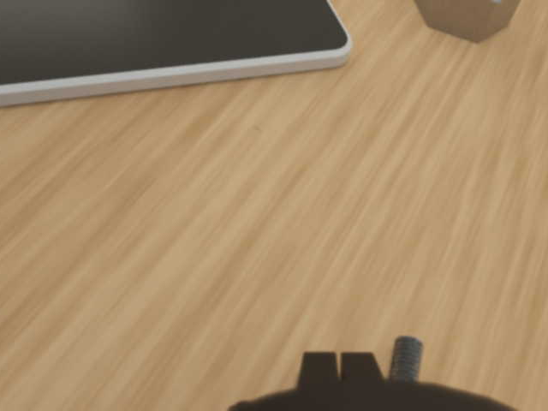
> Estimate the distance from the camera to the phone at pixel <123, 45>.
0.221m
> Where along the depth axis is point <533, 73>, counting from the camera?
0.260m
> What's the length of the vector from point <533, 73> to the bolt at pixel <406, 358>?
0.151m
> What distance is point <223, 107> from the camera at?
0.223m
> Which object lies further away from the lens, point <223, 52> or the bolt at pixel <406, 358>?
point <223, 52>
> Check which of point <59, 358> and point <515, 157> is farther from the camera.
point <515, 157>
